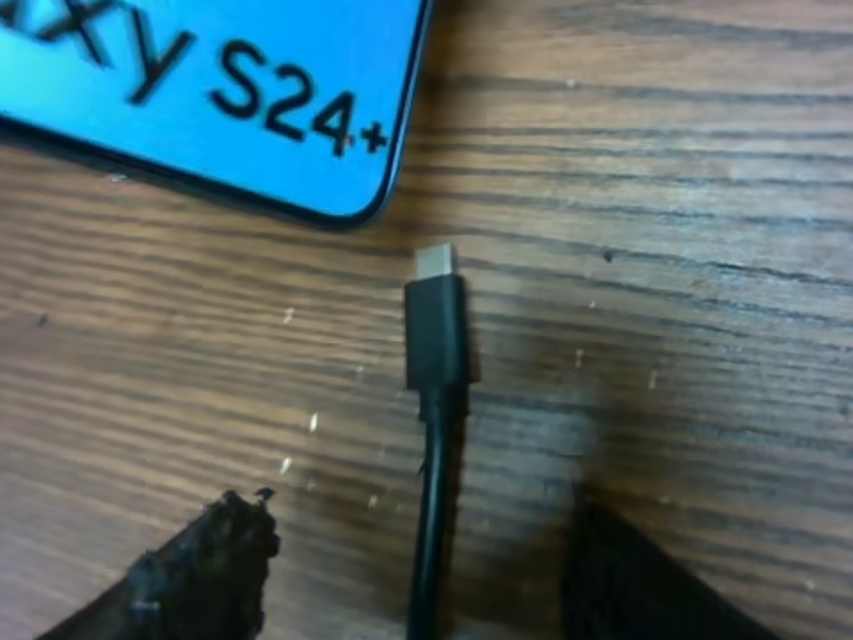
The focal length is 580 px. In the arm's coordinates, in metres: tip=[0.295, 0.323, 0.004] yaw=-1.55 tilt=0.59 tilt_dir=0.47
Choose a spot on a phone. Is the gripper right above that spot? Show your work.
Phone: pixel (130, 73)
Where the gripper would land: (441, 514)
Offset right in the image ≈ -0.018 m
Offset up in the image ≈ 0.056 m
Image right, in the arm's axes = (cos(yaw), sin(yaw)) = (cos(-1.55), sin(-1.55)) = (0.021, -1.000)
Image up, in the arm's axes = (-sin(yaw), cos(yaw)) = (1.000, 0.021)
Move = offset right × image right + offset up × image up = -0.018 × (0.021, -1.000) + 0.056 × (1.000, 0.021) = (0.056, 0.019) m
Target = tip + move = (0.295, 0.323) + (0.056, 0.019) = (0.351, 0.342) m
Length of the move = √(0.056² + 0.019²) = 0.059 m
Lined up (within 0.02 m)? 0.059 ≥ 0.02, so no
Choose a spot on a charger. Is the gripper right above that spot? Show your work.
Charger: pixel (430, 452)
Where the gripper would land: (441, 514)
Offset right in the image ≈ -0.002 m
Offset up in the image ≈ 0.011 m
Image right, in the arm's axes = (cos(yaw), sin(yaw)) = (cos(-1.55), sin(-1.55)) = (0.021, -1.000)
Image up, in the arm's axes = (-sin(yaw), cos(yaw)) = (1.000, 0.021)
Move = offset right × image right + offset up × image up = -0.002 × (0.021, -1.000) + 0.011 × (1.000, 0.021) = (0.011, 0.002) m
Target = tip + move = (0.295, 0.323) + (0.011, 0.002) = (0.306, 0.325) m
Length of the move = √(0.011² + 0.002²) = 0.011 m
Lined up (within 0.02 m)? 0.011 < 0.02, so yes
